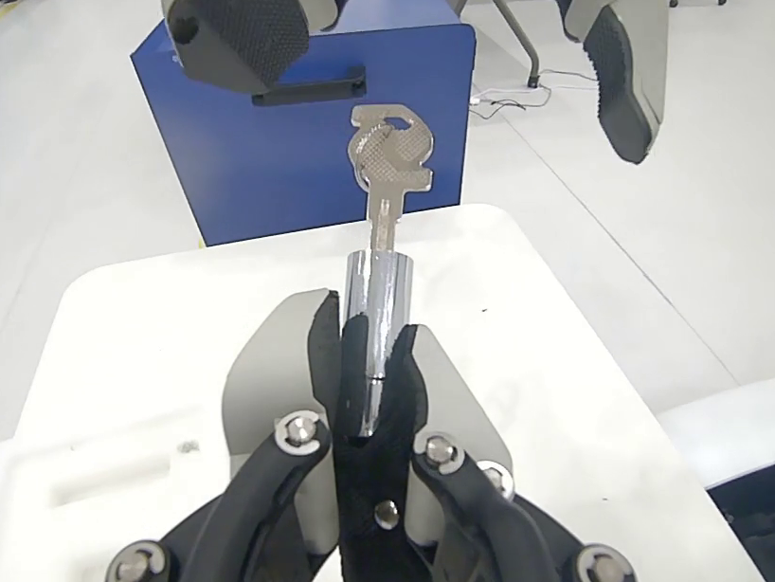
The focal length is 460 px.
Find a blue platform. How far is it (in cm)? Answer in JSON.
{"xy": [254, 170], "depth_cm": 62.5}
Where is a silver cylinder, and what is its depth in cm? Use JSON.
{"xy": [376, 277], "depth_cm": 12.2}
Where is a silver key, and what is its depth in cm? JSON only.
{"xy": [388, 159], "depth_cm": 13.0}
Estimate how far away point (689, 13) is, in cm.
302.6
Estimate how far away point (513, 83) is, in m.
2.344
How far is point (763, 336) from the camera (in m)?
1.225
